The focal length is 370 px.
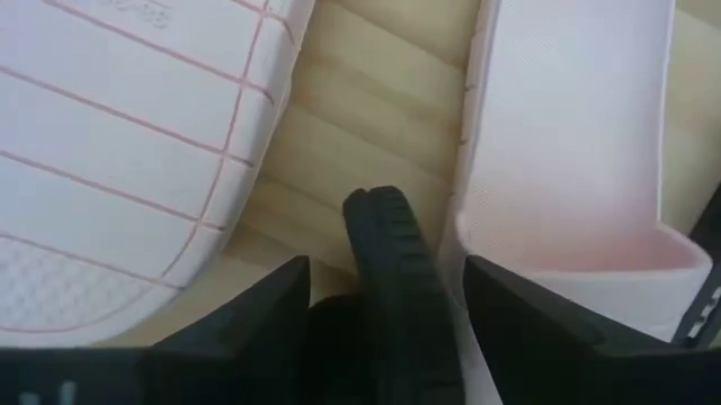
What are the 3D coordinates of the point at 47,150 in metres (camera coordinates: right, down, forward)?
(-0.101, -0.018, 0.118)

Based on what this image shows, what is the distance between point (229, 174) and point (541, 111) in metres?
0.136

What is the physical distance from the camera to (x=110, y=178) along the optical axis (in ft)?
0.394

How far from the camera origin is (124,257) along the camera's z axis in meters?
0.123

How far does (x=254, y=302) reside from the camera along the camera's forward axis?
0.073 meters

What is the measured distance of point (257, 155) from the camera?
0.132 meters

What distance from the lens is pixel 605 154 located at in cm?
16.8

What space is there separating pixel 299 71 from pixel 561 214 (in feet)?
0.467

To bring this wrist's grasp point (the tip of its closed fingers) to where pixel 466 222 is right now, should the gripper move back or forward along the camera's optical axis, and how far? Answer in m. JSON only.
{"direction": "forward", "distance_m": 0.051}

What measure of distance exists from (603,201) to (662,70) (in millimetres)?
70

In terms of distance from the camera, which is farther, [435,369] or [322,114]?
[322,114]

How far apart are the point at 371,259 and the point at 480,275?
0.094 ft

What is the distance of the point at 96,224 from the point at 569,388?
139 millimetres

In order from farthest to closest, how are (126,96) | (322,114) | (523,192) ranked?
(322,114), (523,192), (126,96)

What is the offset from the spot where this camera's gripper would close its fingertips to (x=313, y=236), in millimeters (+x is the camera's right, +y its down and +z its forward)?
(-33, -1, 84)

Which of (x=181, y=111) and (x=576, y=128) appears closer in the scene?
(x=181, y=111)

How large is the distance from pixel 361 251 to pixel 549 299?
4.8cm

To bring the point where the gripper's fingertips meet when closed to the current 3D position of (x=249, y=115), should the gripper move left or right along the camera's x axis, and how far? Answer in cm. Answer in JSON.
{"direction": "left", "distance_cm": 4.8}

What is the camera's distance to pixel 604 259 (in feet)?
0.520

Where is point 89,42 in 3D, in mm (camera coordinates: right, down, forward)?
(-87, -53, 117)

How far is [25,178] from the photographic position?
0.118 meters

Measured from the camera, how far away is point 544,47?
160mm

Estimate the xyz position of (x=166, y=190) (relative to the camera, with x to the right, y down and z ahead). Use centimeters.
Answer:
(-6.4, -0.5, 12.3)

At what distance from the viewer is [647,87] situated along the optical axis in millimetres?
169

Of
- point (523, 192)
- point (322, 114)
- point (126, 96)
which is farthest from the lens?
point (322, 114)

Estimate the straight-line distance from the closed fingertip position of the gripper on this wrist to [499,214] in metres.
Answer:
0.076

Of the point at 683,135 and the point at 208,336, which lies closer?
the point at 208,336
